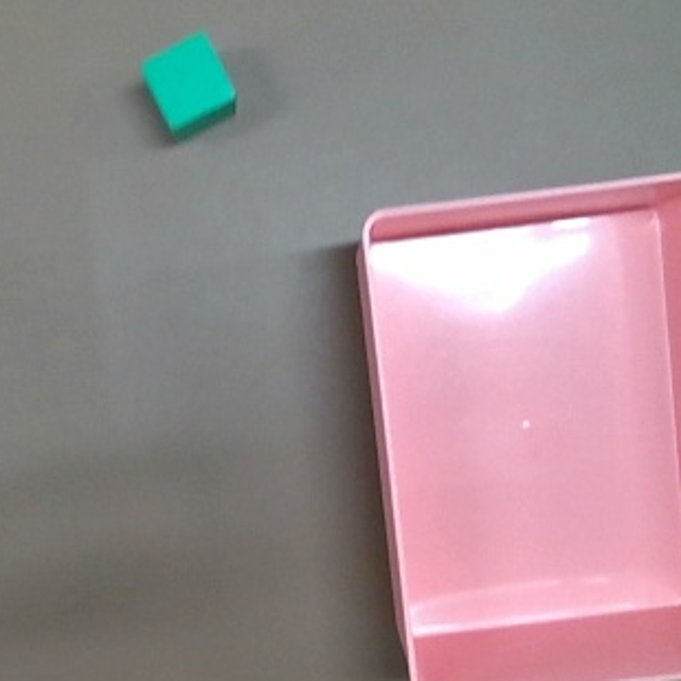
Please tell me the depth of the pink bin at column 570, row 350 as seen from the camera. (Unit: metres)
0.625
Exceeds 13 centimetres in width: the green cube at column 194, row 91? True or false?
False.
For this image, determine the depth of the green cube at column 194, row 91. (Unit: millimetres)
577
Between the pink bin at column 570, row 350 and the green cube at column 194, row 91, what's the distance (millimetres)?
329
